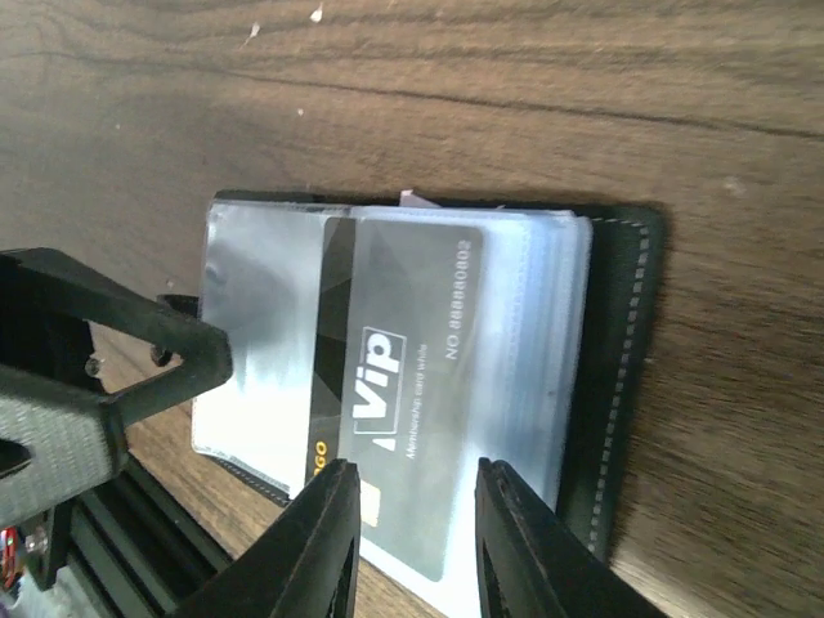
Estimate the physical length of the black VIP card near (416, 271) from the picture. Answer in m. Answer: Approx. 0.086 metres
Which one is deeper in the image, the card holder near (627, 231) or the black VIP card near (416, 271)? Answer: The black VIP card
